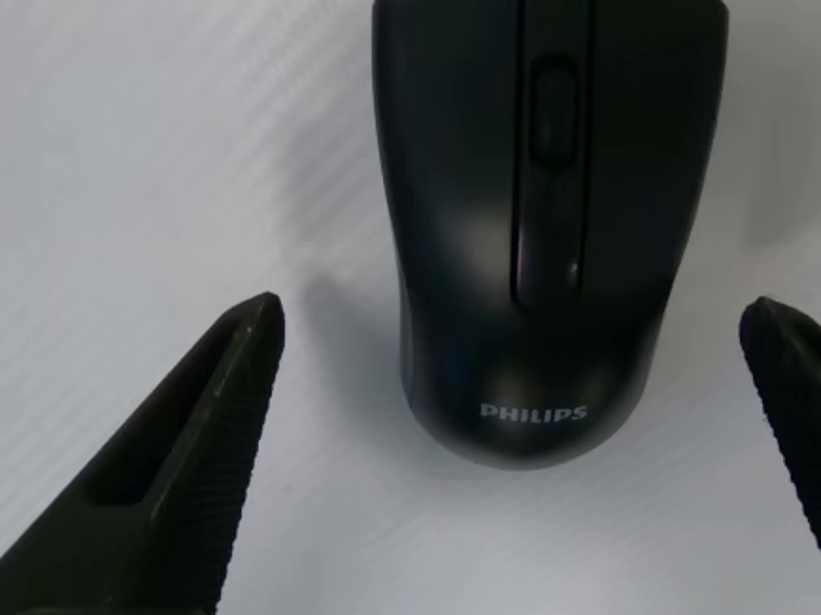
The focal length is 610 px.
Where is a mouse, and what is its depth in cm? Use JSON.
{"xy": [546, 97], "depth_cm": 9.6}
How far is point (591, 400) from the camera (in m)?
0.115
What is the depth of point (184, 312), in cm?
14.6
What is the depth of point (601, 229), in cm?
10.2
